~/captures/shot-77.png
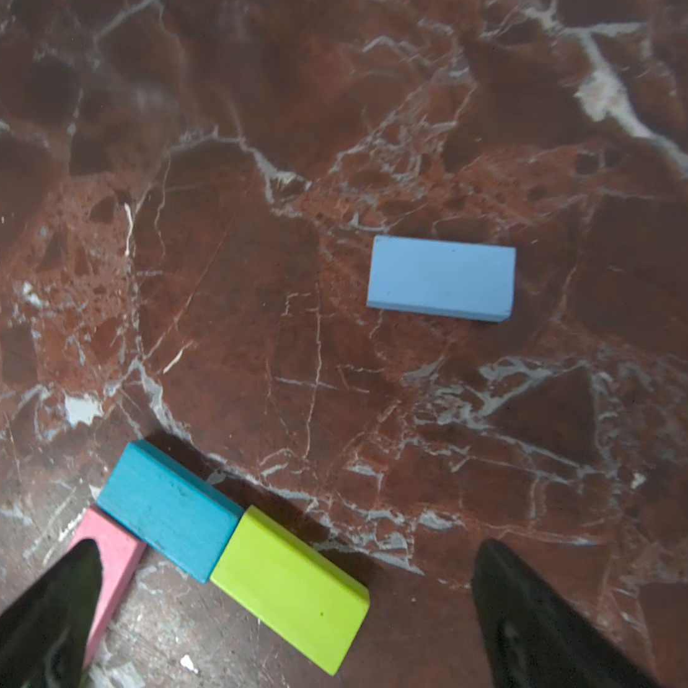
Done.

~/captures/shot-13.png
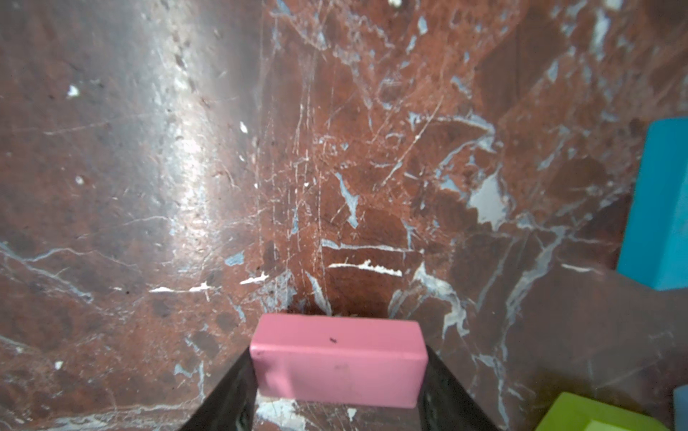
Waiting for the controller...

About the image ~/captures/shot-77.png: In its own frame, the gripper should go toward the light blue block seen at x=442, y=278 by 0.068 metres right and 0.020 metres up.
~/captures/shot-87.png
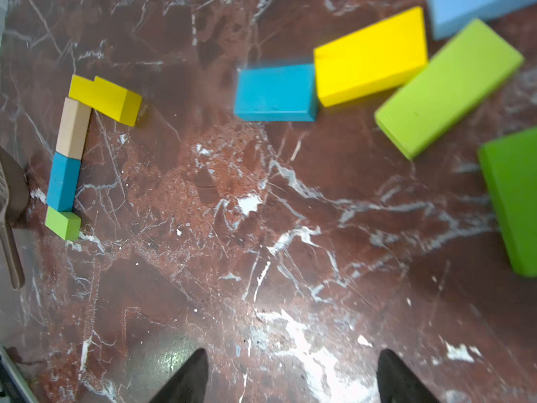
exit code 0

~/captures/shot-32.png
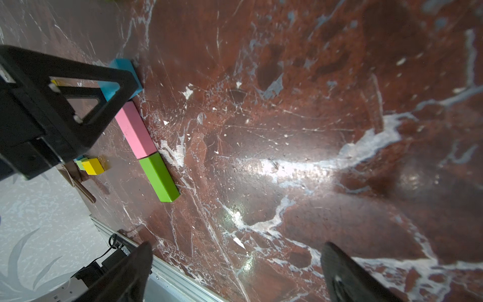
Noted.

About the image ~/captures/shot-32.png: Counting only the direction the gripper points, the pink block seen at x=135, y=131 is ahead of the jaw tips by 0.120 metres.
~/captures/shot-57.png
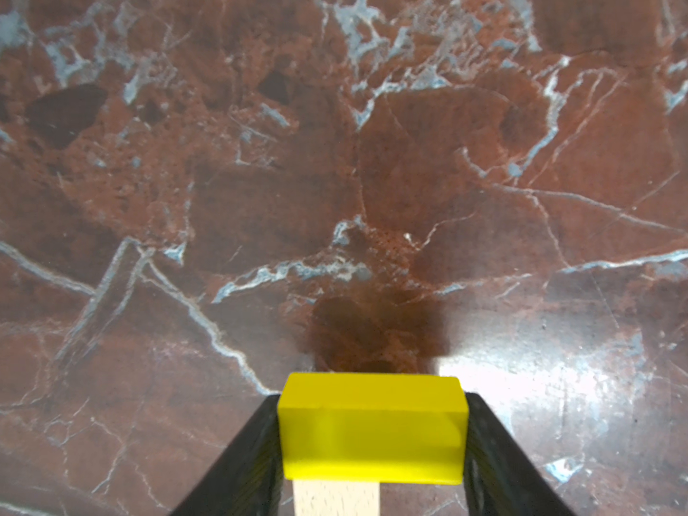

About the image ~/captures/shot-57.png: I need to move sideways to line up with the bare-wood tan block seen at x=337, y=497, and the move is 0.012 metres left.
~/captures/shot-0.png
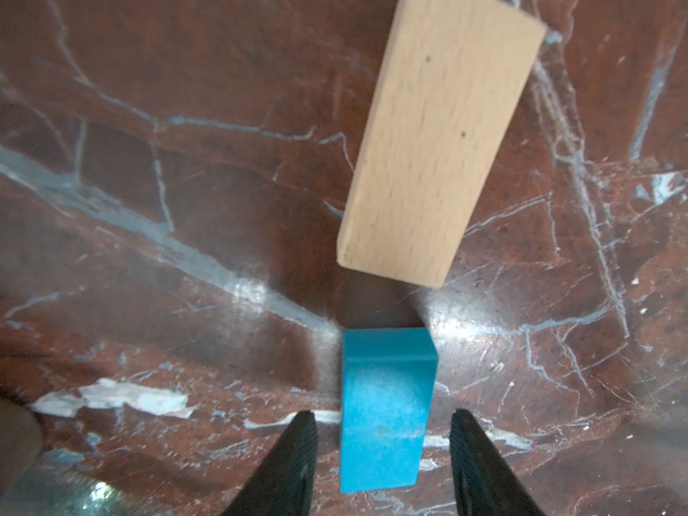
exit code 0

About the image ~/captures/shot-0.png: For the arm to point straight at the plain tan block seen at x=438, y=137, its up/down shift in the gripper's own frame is 0.081 metres up.
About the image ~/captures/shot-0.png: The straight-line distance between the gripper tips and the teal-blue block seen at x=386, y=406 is 0.006 metres.
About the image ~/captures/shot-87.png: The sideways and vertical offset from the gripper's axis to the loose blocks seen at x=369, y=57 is 0.044 metres right and 0.103 metres up.
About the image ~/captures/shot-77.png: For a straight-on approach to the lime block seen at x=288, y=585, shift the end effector 0.000 metres left and 0.080 metres down.
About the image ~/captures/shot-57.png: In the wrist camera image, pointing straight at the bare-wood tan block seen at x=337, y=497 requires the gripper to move down.
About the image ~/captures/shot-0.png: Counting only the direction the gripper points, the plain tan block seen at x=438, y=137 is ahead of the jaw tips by 0.007 metres.
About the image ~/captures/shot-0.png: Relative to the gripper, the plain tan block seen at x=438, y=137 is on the right.
